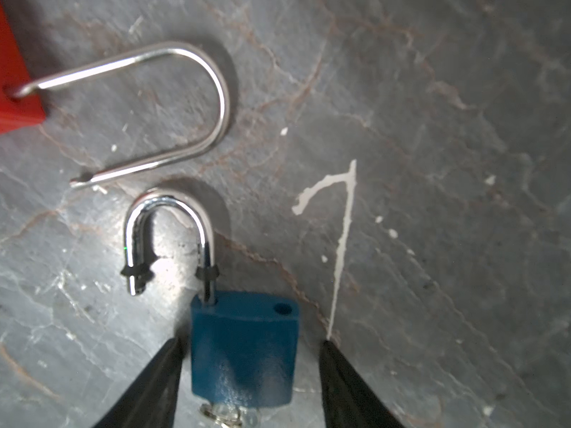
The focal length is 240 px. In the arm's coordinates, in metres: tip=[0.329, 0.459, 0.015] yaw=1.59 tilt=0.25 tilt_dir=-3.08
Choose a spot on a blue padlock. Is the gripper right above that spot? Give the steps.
Blue padlock: pixel (245, 370)
Spot straight below the gripper: (247, 352)
Offset right in the image ≈ -0.001 m
Offset up in the image ≈ 0.002 m
Image right, in the arm's axes = (cos(yaw), sin(yaw)) = (cos(1.59), sin(1.59)) = (-0.019, 1.000)
Image up, in the arm's axes = (-sin(yaw), cos(yaw)) = (-1.000, -0.019)
Move = offset right * image right + offset up * image up = -0.001 * (-0.019, 1.000) + 0.002 * (-1.000, -0.019) = (-0.002, -0.001) m
Target = tip + move = (0.329, 0.459) + (-0.002, -0.001) = (0.327, 0.458) m
Length of the move = sqrt((-0.002)^2 + (-0.001)^2) = 0.002 m
Lined up (within 0.02 m)? 0.002 < 0.02, so yes
